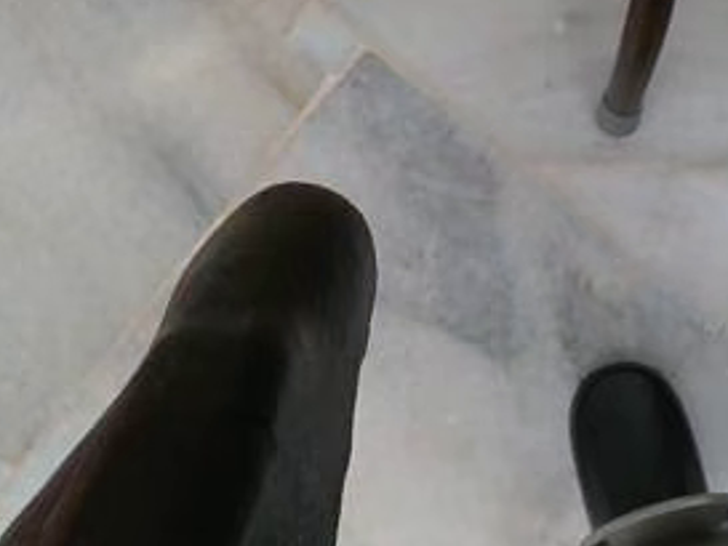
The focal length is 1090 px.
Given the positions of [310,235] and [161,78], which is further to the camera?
[161,78]

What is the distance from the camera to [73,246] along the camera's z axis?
694 millimetres

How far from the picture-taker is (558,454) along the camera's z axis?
0.642 meters

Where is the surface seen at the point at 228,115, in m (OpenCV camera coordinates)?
(-0.080, -0.095, 0.669)

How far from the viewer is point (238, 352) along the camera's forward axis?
76 millimetres

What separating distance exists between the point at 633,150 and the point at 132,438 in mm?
585

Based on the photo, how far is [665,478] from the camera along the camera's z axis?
0.575 metres

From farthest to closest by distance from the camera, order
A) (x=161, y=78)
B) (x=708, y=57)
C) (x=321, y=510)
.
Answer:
(x=161, y=78) → (x=708, y=57) → (x=321, y=510)

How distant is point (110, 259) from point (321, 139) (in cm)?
14.9

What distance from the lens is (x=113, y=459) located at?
68mm

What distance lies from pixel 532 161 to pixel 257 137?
0.545ft

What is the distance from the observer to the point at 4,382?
0.707 m

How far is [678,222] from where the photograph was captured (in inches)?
24.41

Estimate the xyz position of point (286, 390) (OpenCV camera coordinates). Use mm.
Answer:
(-5, 8, 74)

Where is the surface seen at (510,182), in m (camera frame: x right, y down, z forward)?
(0.087, -0.054, 0.637)

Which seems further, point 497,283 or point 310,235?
point 497,283

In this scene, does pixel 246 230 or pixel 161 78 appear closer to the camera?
pixel 246 230

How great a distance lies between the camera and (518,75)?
632 mm

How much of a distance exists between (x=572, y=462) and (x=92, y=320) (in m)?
0.303

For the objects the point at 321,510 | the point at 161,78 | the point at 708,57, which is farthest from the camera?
the point at 161,78

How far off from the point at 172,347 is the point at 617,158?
22.61 inches

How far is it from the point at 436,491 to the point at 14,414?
26.2cm

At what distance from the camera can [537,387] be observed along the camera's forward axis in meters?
0.642
